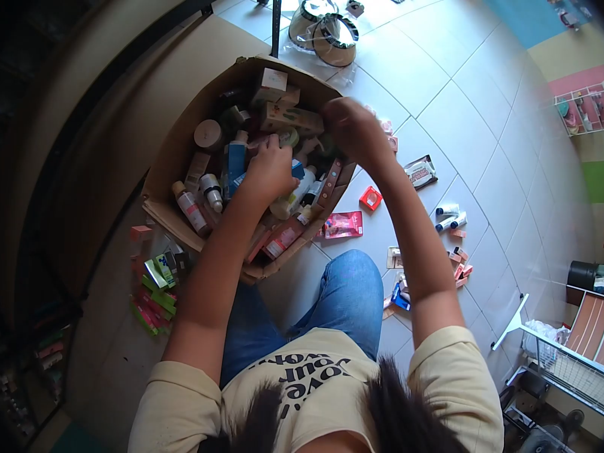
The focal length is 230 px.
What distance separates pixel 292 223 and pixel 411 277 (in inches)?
9.36

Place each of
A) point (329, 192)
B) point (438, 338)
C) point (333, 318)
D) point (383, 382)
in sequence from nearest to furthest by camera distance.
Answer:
1. point (383, 382)
2. point (438, 338)
3. point (329, 192)
4. point (333, 318)

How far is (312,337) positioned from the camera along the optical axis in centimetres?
42.0

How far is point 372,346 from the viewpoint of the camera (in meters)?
0.470

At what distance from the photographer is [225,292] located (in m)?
0.306

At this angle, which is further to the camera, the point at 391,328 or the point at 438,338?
the point at 391,328

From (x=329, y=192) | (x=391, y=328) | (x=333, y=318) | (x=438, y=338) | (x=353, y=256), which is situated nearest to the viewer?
(x=438, y=338)

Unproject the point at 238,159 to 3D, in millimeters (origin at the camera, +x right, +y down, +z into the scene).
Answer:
(-117, -124, 406)

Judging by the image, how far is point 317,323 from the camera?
1.647 feet

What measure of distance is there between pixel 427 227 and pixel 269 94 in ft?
1.205

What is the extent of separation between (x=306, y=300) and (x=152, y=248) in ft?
1.737

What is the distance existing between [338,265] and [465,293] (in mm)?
658

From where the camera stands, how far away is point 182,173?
45.0 cm

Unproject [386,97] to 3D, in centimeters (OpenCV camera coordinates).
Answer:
(30.6, -47.9, 72.0)

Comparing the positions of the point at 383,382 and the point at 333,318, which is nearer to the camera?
the point at 383,382

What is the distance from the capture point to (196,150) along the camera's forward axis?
1.523ft

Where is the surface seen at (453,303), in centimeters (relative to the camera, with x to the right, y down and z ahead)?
(22.0, 11.0, 27.1)

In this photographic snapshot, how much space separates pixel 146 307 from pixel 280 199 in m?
0.629

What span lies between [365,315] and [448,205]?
22.34 inches

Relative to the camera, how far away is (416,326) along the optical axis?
0.294 meters

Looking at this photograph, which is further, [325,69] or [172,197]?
[325,69]

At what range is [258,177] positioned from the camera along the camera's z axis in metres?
0.333

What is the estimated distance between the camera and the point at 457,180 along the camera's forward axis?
77.1 cm
